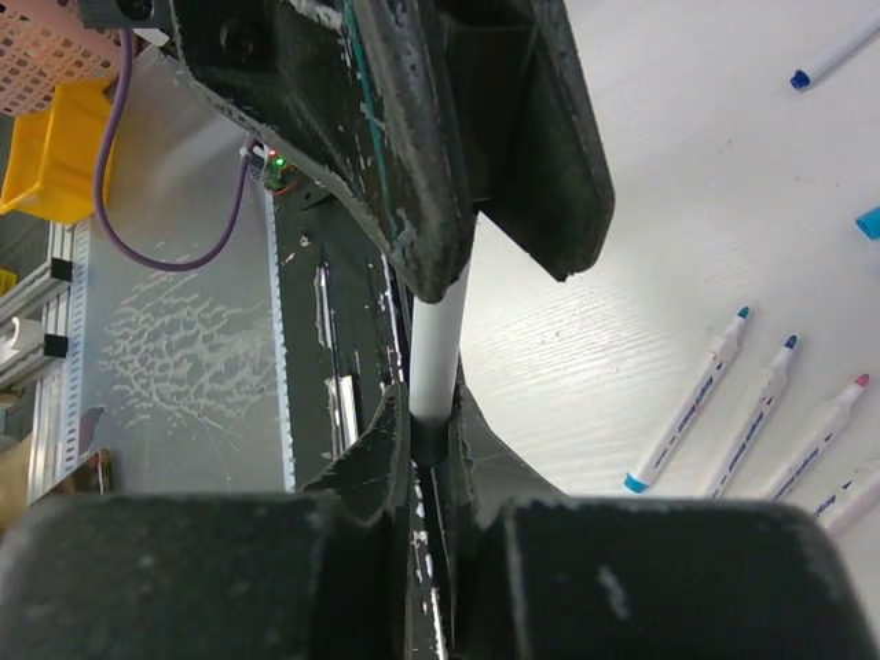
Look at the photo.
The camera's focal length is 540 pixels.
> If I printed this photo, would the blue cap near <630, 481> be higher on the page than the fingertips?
nope
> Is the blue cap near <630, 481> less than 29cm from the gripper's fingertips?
yep
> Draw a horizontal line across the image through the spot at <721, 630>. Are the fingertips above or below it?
above
